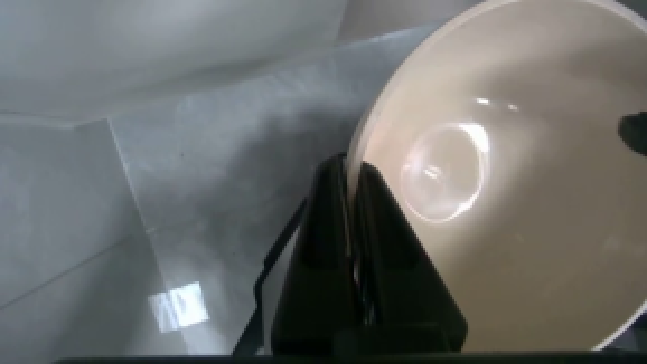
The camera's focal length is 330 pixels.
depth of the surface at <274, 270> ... 18 in
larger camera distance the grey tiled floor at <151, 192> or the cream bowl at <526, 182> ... The grey tiled floor
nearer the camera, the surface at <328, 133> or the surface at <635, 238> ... The surface at <635, 238>
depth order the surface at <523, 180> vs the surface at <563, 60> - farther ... The surface at <523, 180>
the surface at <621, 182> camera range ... 6 in
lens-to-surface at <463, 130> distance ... 7 in
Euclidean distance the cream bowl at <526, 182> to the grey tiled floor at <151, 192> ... 25 in
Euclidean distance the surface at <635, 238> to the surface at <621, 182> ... 1 in
